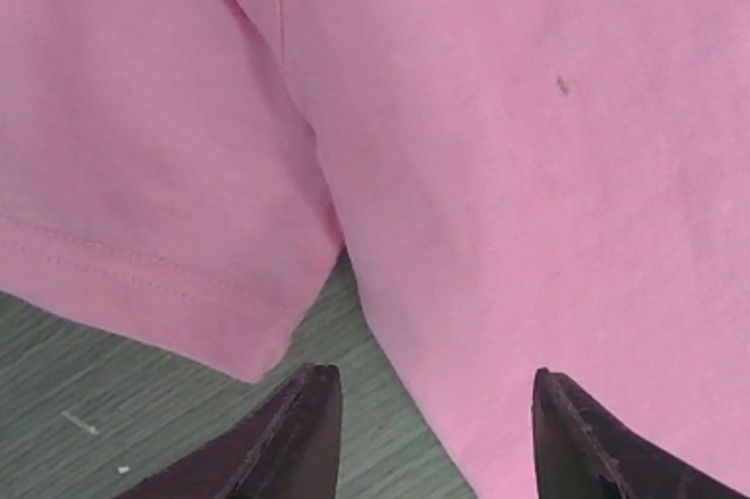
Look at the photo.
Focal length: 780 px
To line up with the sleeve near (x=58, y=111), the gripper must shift left.
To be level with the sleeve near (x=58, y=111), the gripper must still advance seventy-four millimetres.
